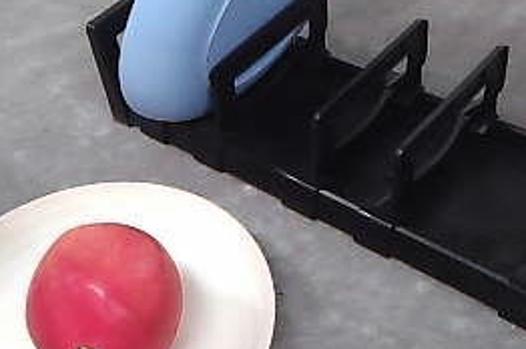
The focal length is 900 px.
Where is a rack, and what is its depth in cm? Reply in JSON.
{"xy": [480, 201], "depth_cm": 51.5}
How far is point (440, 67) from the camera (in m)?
0.618
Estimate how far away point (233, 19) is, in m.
0.502
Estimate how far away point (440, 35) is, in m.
0.642
